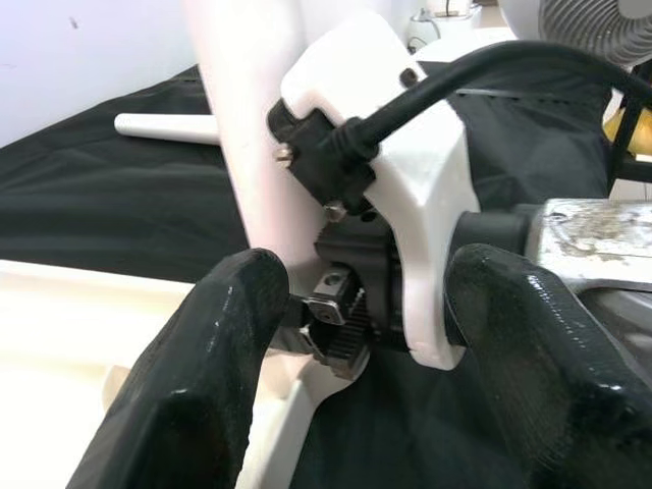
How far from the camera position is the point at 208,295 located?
0.07m

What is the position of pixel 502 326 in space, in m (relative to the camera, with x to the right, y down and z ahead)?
(0.032, 0.016, 0.075)

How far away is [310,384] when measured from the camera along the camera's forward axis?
0.15 m

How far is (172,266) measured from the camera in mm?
245

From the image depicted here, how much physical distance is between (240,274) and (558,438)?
0.200 feet

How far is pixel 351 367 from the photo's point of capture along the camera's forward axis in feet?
0.45

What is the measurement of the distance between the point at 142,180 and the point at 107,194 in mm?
28

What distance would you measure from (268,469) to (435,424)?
0.07 meters

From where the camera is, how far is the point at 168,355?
0.06 meters

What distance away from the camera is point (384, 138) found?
0.310 ft

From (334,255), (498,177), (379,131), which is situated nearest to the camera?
(379,131)

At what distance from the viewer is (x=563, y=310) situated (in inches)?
2.51

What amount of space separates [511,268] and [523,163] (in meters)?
0.27

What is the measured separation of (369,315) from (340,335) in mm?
13

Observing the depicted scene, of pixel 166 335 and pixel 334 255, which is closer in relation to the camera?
pixel 166 335

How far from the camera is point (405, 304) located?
118mm

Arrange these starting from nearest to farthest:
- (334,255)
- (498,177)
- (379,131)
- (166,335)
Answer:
(166,335), (379,131), (334,255), (498,177)

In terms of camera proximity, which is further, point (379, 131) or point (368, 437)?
point (368, 437)

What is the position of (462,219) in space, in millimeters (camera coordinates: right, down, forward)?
(41, -6, 125)

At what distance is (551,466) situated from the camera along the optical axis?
61 millimetres

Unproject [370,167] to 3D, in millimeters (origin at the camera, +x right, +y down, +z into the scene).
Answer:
(10, -18, 101)

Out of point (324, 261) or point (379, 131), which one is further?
point (324, 261)

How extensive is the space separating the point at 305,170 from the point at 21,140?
452 millimetres
